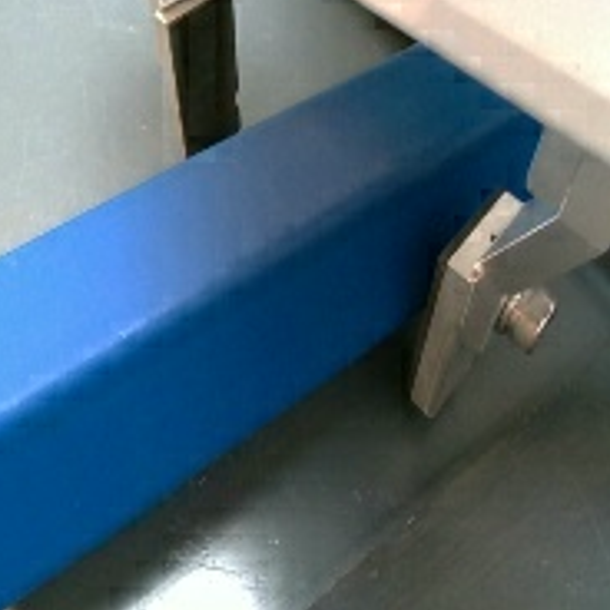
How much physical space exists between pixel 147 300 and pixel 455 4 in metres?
0.067

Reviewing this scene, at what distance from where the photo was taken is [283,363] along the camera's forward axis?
0.123 meters

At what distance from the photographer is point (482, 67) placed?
0.071 metres

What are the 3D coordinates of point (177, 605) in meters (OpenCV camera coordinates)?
(-0.029, 0.051, 0.112)

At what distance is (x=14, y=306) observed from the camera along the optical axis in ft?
0.329

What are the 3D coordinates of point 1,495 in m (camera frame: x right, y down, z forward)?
(-0.053, 0.025, 0.087)

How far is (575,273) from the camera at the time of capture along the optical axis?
6.36 inches

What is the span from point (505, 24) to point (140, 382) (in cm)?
7.7

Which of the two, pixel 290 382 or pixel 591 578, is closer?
pixel 591 578

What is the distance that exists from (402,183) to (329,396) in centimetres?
4.5

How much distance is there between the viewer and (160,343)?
0.101 m

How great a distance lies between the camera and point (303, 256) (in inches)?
4.20

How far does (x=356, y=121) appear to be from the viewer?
13.2cm

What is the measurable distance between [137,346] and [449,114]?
0.293 ft

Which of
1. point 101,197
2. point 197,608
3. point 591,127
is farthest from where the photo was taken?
point 101,197

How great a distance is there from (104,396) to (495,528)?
79mm

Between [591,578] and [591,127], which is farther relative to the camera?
[591,578]

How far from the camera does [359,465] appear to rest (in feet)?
0.425

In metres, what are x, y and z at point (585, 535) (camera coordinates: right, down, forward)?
(0.051, 0.031, 0.093)

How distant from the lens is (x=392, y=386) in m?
0.140

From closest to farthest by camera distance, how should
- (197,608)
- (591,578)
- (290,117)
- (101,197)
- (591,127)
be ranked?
(591,127) < (591,578) < (197,608) < (290,117) < (101,197)
